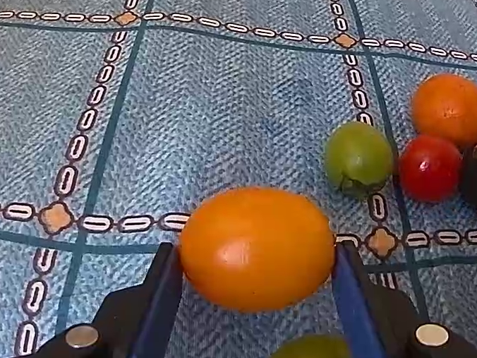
What distance is the orange at (255,248) from the camera at?
108 mm
What's the grasp width for the orange at (255,248)?
42 mm
How far away from the viewer does the blue bedspread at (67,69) sit?
203 mm
Can you estimate how far the blue bedspread at (67,69) is from the red tomato at (431,162)?
176 mm
